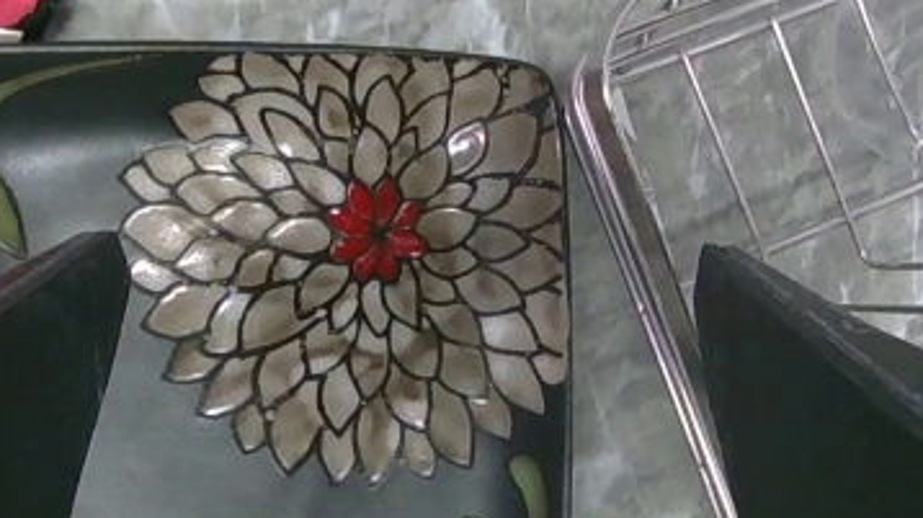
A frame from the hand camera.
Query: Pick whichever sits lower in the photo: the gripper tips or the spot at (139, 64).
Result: The gripper tips
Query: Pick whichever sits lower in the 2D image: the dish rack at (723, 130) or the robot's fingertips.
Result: The robot's fingertips
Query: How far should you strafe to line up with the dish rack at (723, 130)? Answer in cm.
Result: Right by 9.2 centimetres
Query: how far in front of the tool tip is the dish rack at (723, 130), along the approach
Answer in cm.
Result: 12.9 centimetres
